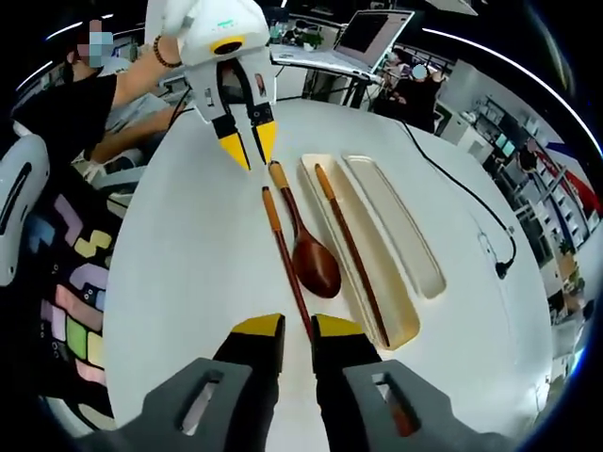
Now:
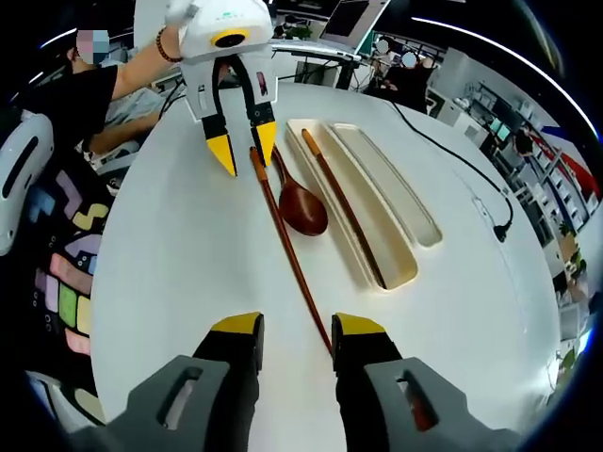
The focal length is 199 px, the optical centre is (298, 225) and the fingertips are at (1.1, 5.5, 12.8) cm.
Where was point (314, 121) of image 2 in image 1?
[328, 155]
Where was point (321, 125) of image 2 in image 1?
[335, 160]
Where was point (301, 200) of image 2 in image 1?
[315, 257]
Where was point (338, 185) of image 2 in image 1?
[351, 236]
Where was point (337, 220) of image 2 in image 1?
[349, 279]
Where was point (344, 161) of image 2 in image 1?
[357, 204]
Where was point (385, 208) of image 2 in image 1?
[394, 259]
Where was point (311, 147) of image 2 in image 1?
[324, 188]
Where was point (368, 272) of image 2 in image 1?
[374, 331]
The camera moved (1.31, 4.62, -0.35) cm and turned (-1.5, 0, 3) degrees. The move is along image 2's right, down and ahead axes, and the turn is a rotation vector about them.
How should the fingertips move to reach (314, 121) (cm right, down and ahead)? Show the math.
Same point in image 1: (328, 155)
Lens distortion: too large to triangulate
Depth by eye ≈ 25.4 cm
Right of the camera ≈ 2.2 cm
Down from the camera ≈ -14.8 cm
From the fingertips = (right, down, depth) - fingertips = (2.2, -14.8, 25.4) - (1.1, 5.5, 12.8) = (1.1, -20.3, 12.6) cm
Would the fingertips close on that exact spot? no
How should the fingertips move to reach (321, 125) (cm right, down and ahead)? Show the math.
Same point in image 1: (335, 160)
Lens distortion: too large to triangulate
Depth by eye ≈ 25.4 cm
Right of the camera ≈ 3.2 cm
Down from the camera ≈ -14.0 cm
From the fingertips = (right, down, depth) - fingertips = (3.2, -14.0, 25.4) - (1.1, 5.5, 12.8) = (2.1, -19.5, 12.6) cm
Would the fingertips close on that exact spot? no
